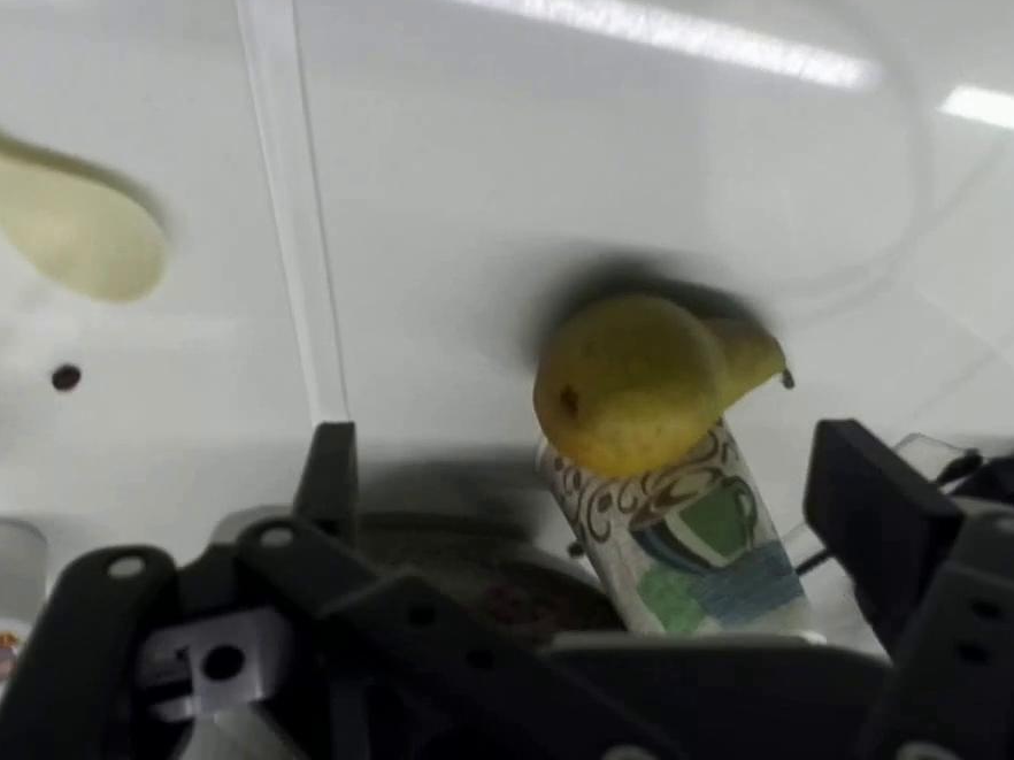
width of the pear at pixel (x=648, y=367)? In centimetres, please. Number only. Answer: 6.0
